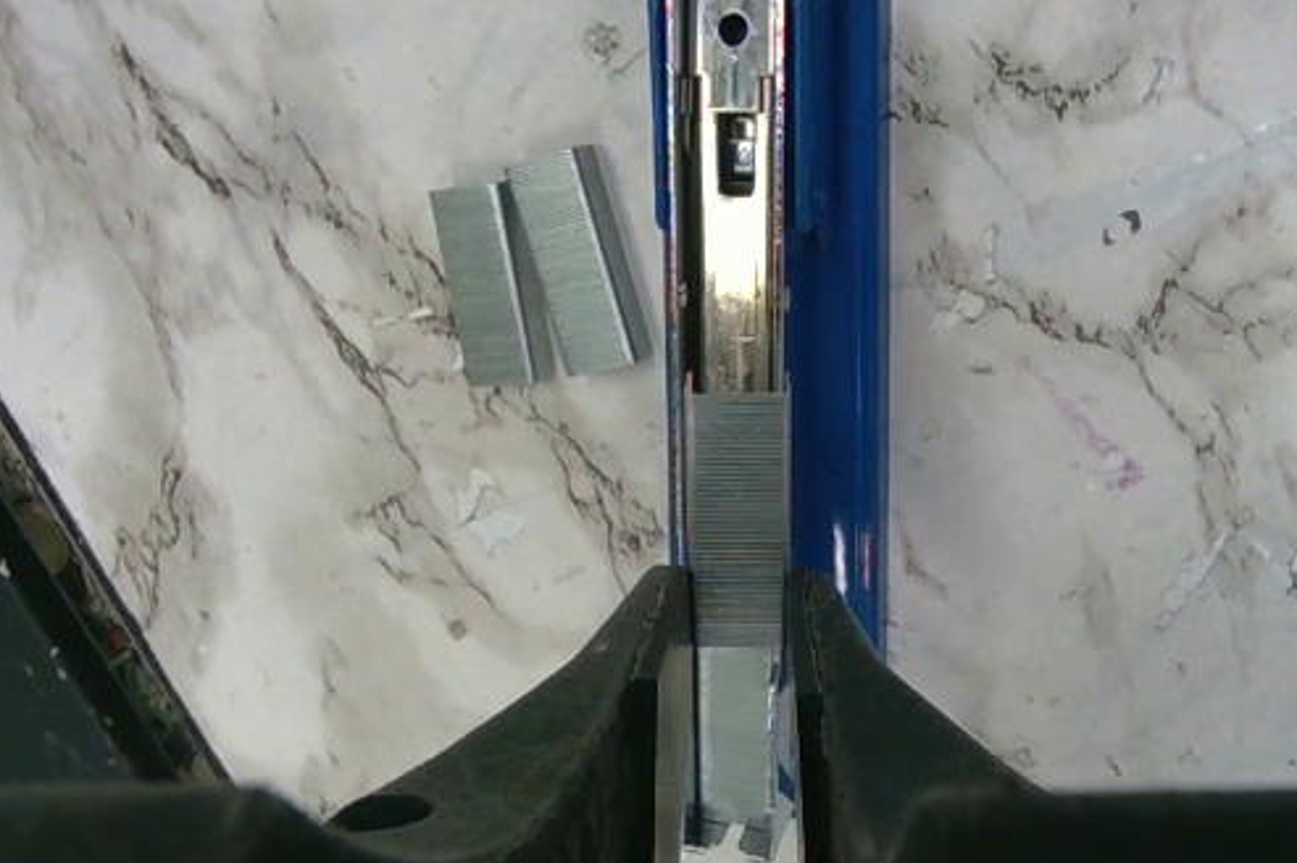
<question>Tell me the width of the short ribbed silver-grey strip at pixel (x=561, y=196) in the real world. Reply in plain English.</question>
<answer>In reality, the short ribbed silver-grey strip at pixel (x=561, y=196) is 1.4 centimeters wide.</answer>
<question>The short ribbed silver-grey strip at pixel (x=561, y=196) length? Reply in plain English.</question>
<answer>The true length of the short ribbed silver-grey strip at pixel (x=561, y=196), not its pixel size, is 3.4 centimeters.</answer>
